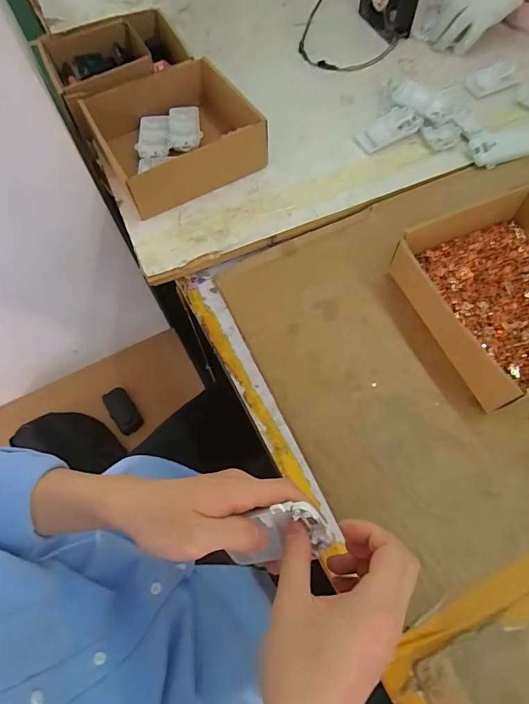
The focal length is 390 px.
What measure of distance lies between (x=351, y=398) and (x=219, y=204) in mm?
320

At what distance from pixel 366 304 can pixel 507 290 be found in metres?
0.163

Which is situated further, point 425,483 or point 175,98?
point 175,98

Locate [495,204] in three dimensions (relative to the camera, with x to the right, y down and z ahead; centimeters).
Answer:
(26.5, -16.9, 45.0)

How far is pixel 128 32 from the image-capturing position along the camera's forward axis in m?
0.594

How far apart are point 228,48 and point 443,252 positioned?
558mm

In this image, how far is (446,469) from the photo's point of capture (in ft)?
1.288

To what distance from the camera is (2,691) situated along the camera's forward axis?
258 mm

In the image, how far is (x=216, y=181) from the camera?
537 millimetres

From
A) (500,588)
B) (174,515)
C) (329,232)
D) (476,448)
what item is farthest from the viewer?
(329,232)

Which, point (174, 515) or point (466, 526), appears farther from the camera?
point (466, 526)

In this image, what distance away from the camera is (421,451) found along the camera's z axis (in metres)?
0.402

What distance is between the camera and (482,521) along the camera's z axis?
1.204 ft

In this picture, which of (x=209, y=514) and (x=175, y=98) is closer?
(x=209, y=514)

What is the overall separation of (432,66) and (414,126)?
0.167 meters

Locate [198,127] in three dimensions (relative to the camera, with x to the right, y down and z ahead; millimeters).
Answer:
(-102, -344, 595)

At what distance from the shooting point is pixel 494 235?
0.477m

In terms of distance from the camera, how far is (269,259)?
517 mm

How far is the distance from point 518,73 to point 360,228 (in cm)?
40.6

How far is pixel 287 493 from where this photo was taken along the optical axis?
282mm

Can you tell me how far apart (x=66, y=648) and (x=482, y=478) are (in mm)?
415

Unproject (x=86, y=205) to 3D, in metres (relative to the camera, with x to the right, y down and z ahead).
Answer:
(-0.275, -0.226, 0.598)

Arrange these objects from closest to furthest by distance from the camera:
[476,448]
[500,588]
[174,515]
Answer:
[174,515]
[500,588]
[476,448]
